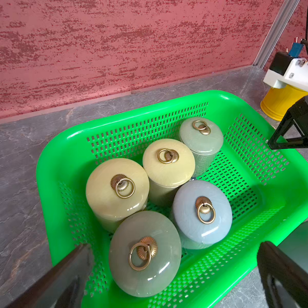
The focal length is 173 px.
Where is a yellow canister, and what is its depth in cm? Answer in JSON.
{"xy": [116, 189], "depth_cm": 21.7}
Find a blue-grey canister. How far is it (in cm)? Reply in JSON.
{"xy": [202, 213], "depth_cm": 22.1}
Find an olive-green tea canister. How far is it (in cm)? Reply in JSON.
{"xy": [145, 253], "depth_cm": 18.2}
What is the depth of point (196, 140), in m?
0.297
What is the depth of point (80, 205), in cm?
25.0
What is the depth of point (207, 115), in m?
0.387
